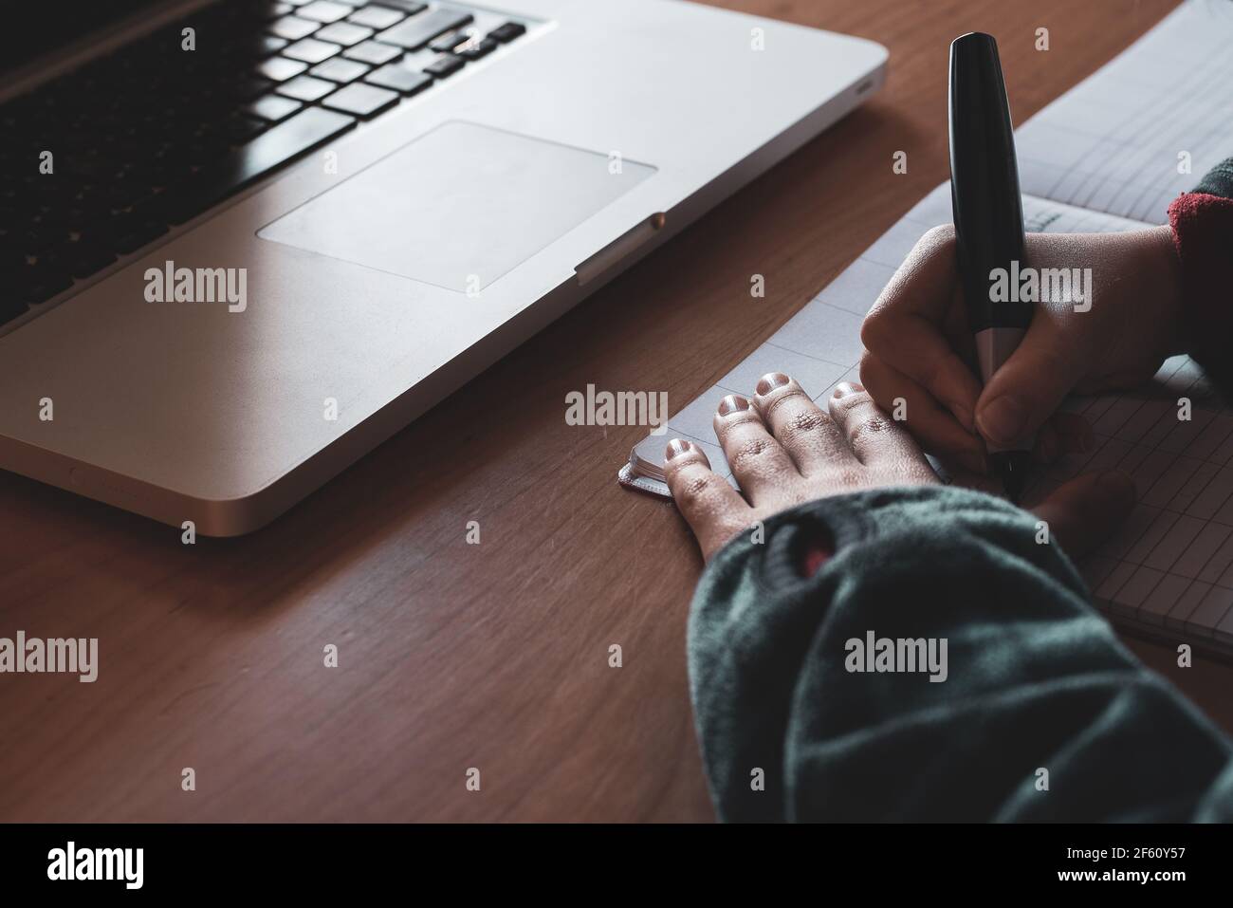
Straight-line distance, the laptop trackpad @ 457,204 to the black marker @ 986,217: 16.6 cm.
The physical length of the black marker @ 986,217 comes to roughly 12.4 cm.
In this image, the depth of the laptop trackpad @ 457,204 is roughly 59.6 cm.
